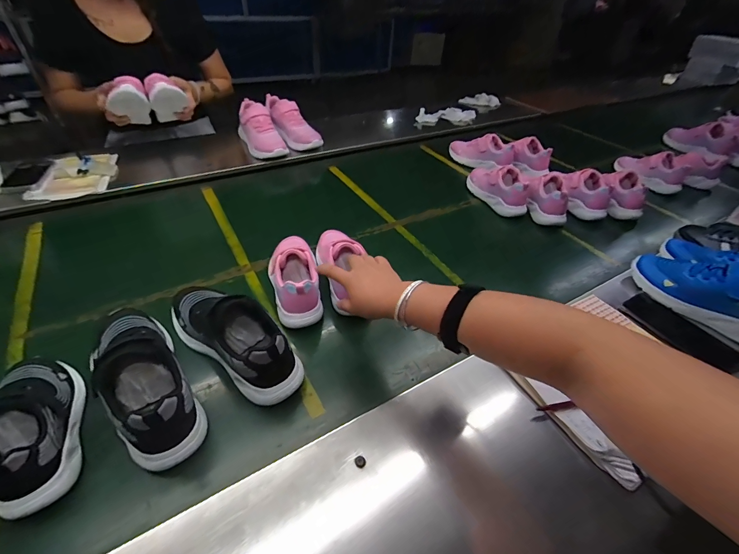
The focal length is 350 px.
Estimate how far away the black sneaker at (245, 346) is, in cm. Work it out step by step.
Edge pixels: (181, 289), (295, 391)
Actual size across the view ≈ 21.8 cm
Size in pixels = sqrt((295 - 181)^2 + (391 - 289)^2) = 153 px
Depth = focal length * actual size / size in pixels = 350 * 21.8 / 153 = 49.9 cm
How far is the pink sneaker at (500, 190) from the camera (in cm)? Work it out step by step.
Edge pixels: (466, 187), (528, 187)
Actual size across the view ≈ 16.0 cm
Size in pixels = 528 - 466 = 62 px
Depth = focal length * actual size / size in pixels = 350 * 16.0 / 62 = 90.3 cm
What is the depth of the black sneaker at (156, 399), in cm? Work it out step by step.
Edge pixels: (110, 314), (178, 464)
Actual size across the view ≈ 21.0 cm
Size in pixels = sqrt((178 - 110)^2 + (464 - 314)^2) = 165 px
Depth = focal length * actual size / size in pixels = 350 * 21.0 / 165 = 44.5 cm
